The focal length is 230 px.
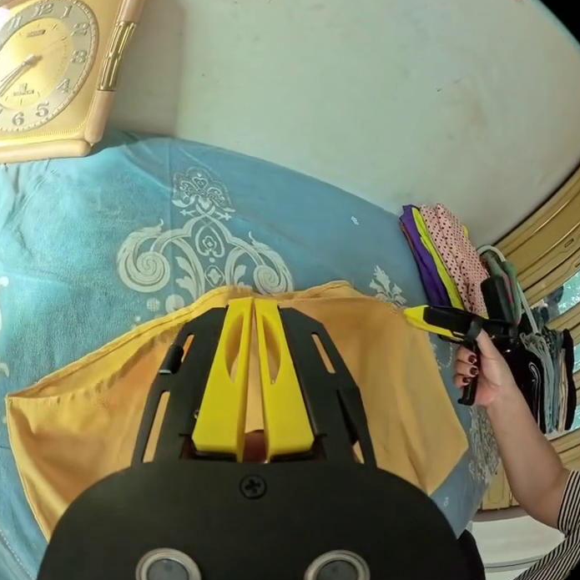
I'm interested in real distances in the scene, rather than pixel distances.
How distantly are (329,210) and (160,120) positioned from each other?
1.435ft

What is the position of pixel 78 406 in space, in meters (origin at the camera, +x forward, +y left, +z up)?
(0.138, 0.192, -0.106)

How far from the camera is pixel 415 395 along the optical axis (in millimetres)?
382

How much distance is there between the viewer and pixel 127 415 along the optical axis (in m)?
0.156

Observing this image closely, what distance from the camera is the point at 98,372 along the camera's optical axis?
0.539ft

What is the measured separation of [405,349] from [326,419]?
41.6 centimetres

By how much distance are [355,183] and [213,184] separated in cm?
47.5

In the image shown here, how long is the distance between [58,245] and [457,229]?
99.9 centimetres

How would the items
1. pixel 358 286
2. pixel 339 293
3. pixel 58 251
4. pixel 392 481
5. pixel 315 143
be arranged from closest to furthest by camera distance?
1. pixel 392 481
2. pixel 58 251
3. pixel 339 293
4. pixel 358 286
5. pixel 315 143

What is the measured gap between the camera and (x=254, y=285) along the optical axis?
325 millimetres

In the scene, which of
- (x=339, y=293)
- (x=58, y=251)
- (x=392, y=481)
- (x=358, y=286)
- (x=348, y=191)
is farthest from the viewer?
(x=348, y=191)

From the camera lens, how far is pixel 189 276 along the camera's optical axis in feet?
0.917

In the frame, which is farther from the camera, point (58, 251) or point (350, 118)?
point (350, 118)

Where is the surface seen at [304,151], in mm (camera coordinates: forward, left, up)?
(556, -46, 361)

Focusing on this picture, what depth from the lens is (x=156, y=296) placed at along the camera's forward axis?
24.4 cm

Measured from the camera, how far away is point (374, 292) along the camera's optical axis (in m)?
0.481

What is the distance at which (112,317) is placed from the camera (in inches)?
8.01

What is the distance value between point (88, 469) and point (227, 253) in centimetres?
30.9

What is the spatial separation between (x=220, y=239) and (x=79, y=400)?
0.280 metres

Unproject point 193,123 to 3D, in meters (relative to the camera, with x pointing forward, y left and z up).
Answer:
(0.416, 0.199, 0.374)

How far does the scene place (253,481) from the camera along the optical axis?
4.4cm

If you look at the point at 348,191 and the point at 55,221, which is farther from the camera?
the point at 348,191

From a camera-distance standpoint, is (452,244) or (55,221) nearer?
(55,221)
